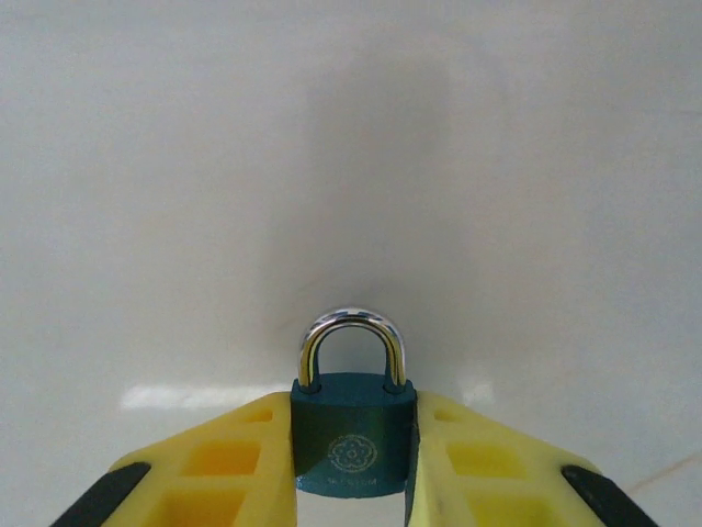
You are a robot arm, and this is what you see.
I need the width of the padlock. (in cm)
around 2.5 cm
Tell me the distance from the viewpoint to the padlock. (in cm)
around 8.3 cm
